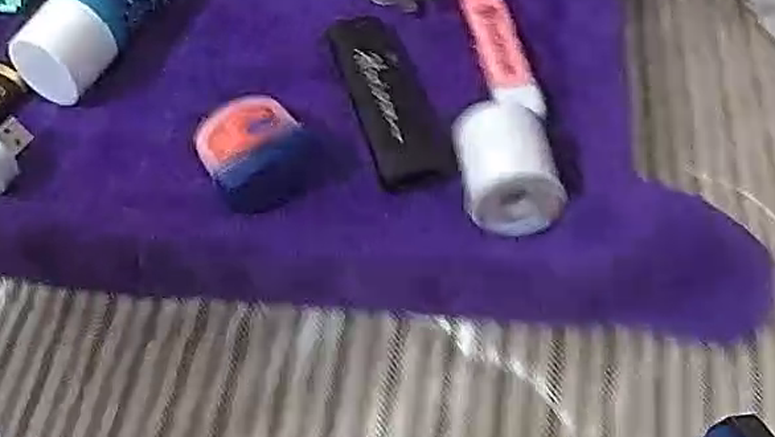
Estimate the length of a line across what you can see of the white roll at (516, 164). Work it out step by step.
Physical size ≈ 2.8 cm
Opposite edges: (463, 182), (550, 154)
Size in pixels = √((550 - 463)² + (182 - 154)²) = 91 px
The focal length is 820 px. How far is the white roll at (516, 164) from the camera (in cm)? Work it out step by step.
Depth = focal length × physical size / size in pixels = 820 × 2.8 / 91 = 25.2 cm
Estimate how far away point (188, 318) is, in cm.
25.2
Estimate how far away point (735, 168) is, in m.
0.269
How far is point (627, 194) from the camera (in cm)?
21.6
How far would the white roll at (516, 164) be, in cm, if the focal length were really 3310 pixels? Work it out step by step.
Depth = focal length × physical size / size in pixels = 3310 × 2.8 / 91 = 101.8 cm
